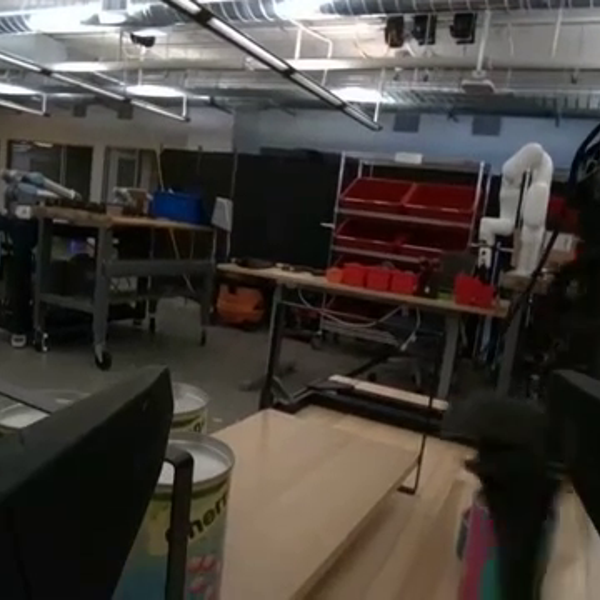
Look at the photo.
Looking down from my wrist, is the can at 207,569 off to my left?
A) No
B) Yes
B)
Quick check: fingertips to the can at 207,569, along the approach axis, how far?
A) 13 cm
B) 6 cm
A)
How far is the can at 207,569 displaced vertically from the end effector's aim, in the end effector frame?
A) 18 cm down
B) 18 cm up
A)
